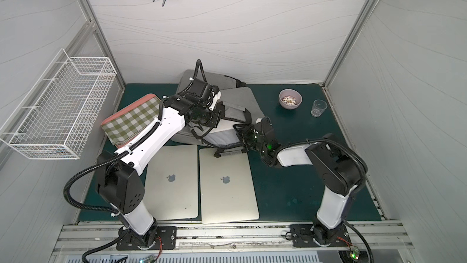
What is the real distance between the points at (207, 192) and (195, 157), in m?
0.16
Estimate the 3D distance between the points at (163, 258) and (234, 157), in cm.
43.5
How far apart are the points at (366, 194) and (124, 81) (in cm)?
129.9
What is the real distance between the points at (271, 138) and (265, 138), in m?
0.02
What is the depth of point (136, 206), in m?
0.49
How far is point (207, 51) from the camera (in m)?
1.10
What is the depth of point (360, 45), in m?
1.00
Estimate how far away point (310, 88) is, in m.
1.26
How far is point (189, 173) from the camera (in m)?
0.90
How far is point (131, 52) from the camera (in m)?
1.09
